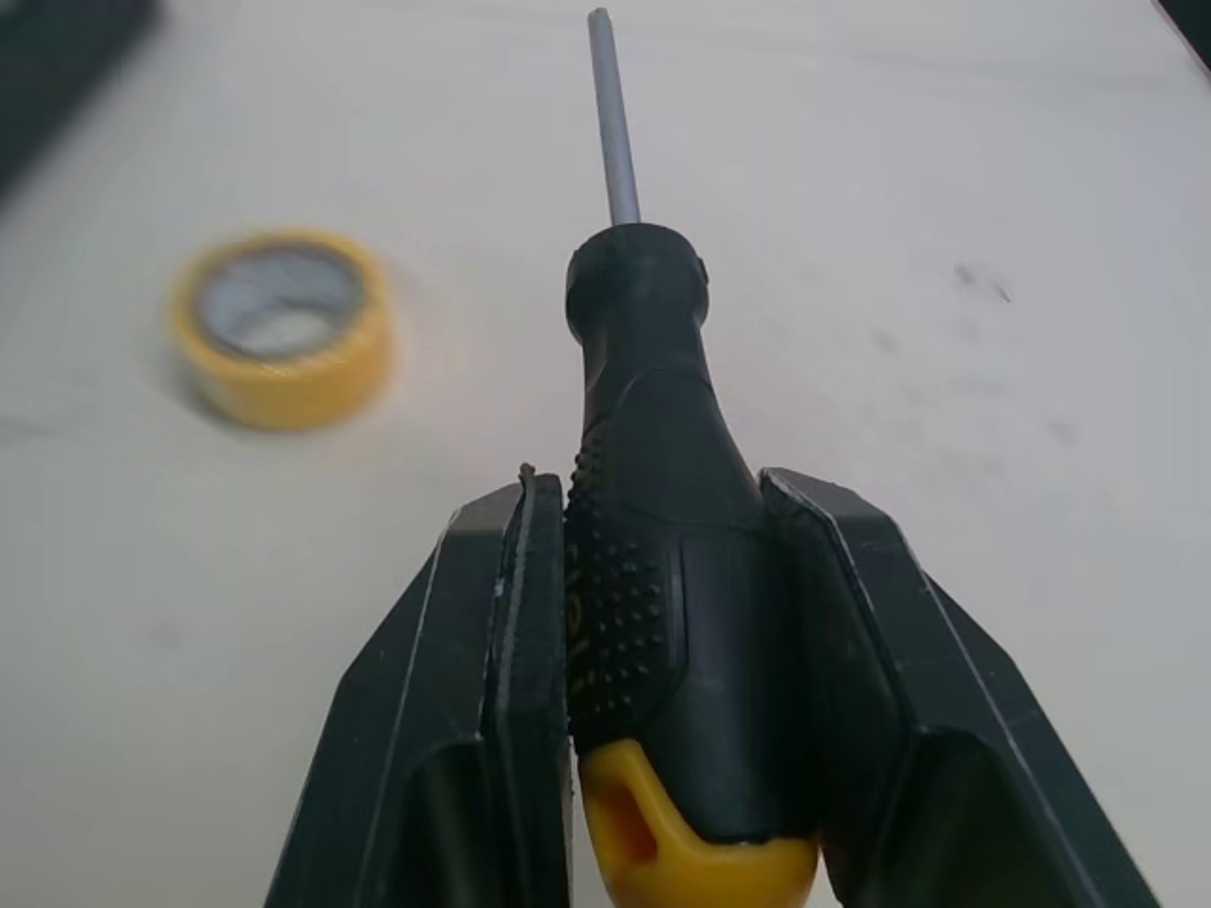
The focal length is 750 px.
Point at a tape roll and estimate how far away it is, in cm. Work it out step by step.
Pixel: (279, 313)
Edges: (176, 342), (389, 320)
Size in the image = √((389 - 176)² + (342 - 320)²) = 214 px
Physical size ≈ 4.5 cm
Depth = focal length · physical size / size in the image = 750 · 4.5 / 214 = 15.8 cm
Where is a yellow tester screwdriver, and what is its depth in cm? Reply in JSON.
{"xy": [684, 632], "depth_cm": 7.1}
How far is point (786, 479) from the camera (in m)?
0.087
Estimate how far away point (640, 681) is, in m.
0.071
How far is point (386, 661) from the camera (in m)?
0.062
